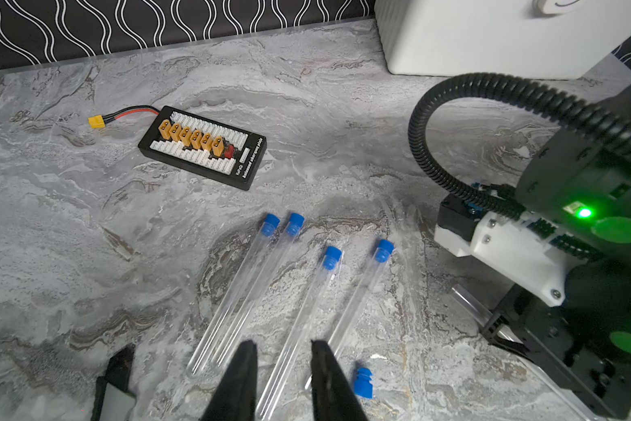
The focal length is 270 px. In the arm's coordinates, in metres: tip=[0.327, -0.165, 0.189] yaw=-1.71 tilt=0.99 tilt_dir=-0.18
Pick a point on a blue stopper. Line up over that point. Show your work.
Blue stopper: at (270, 223)
Where the gripper would land: (274, 366)
Gap right in the image ≈ -0.007 m
Gap up in the image ≈ 0.126 m
Image right, in the arm's axes = (cos(yaw), sin(yaw)) = (cos(-1.71), sin(-1.71)) = (-0.139, -0.990)
Image up, in the arm's axes = (-sin(yaw), cos(yaw)) = (0.990, -0.139)
Move = gap right × image right + gap up × image up = -0.007 × (-0.139, -0.990) + 0.126 × (0.990, -0.139) = (0.126, -0.011) m
Goal = tip + move = (0.327, -0.165) + (0.126, -0.011) = (0.453, -0.176) m
Distance to move = √(0.126² + (-0.011)²) = 0.126 m
Lined up before moving (within 0.02 m)? 0.126 ≥ 0.02, so no
